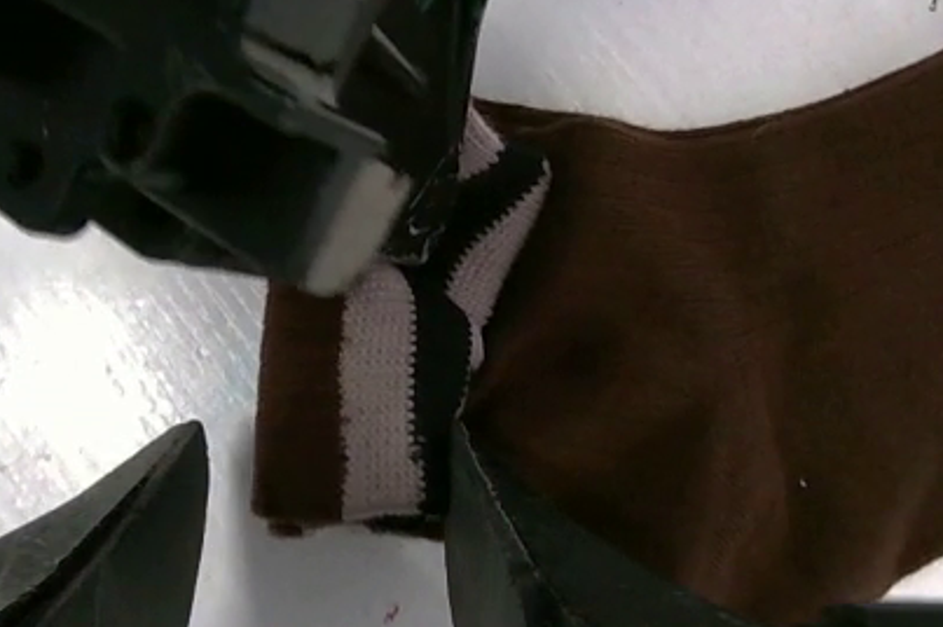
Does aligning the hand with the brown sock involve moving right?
Yes
